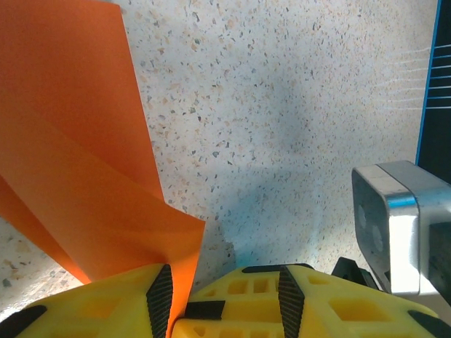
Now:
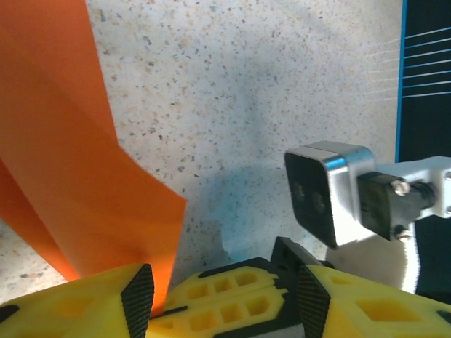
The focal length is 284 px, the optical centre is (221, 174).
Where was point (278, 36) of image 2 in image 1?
[318, 30]
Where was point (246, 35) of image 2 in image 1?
[289, 24]
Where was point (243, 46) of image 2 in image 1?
[285, 35]
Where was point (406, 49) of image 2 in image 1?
[435, 59]
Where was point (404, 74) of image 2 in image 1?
[430, 85]
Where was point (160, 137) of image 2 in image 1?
[199, 118]
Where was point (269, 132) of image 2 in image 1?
[301, 127]
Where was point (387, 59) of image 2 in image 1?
[417, 67]
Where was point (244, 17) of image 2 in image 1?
[288, 6]
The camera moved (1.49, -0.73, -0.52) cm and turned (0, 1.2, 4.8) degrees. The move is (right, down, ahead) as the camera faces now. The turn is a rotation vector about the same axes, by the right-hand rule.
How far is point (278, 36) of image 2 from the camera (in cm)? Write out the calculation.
In image 1: (318, 30)
Lens distortion: small
With the camera's turn undone = (318, 30) rotated by (0, -1.2, -4.8) degrees = (299, 24)
Parallax in x = 299 - 278 = 21 px
Pixels from centre = 299 - 221 = 78 px
Depth = (focal length · move right - pixels from centre · move ahead) / parallax = (284 · 1.49 - 78 · (-0.52)) / 21 = (423.16 - (-40.56)) / 21 = 463.72 / 21 = 22.1 cm
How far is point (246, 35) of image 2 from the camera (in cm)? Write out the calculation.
In image 1: (289, 24)
Lens distortion: small
With the camera's turn undone = (289, 24) rotated by (0, -1.2, -4.8) degrees = (270, 20)
Parallax in x = 270 - 246 = 24 px
Pixels from centre = 270 - 221 = 49 px
Depth = (focal length · move right - pixels from centre · move ahead) / parallax = (284 · 1.49 - 49 · (-0.52)) / 24 = (423.16 - (-25.48)) / 24 = 448.64 / 24 = 18.7 cm
